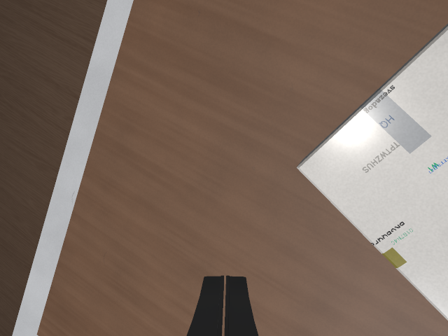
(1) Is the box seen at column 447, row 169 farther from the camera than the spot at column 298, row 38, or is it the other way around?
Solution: spot at column 298, row 38
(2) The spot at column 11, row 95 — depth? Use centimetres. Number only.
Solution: 132.2
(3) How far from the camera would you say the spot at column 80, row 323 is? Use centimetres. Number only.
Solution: 19.7
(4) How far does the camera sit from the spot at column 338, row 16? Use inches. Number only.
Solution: 4.5
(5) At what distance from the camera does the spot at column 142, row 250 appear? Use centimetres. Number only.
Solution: 16.9
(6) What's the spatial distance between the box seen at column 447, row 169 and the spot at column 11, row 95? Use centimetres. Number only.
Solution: 163.4
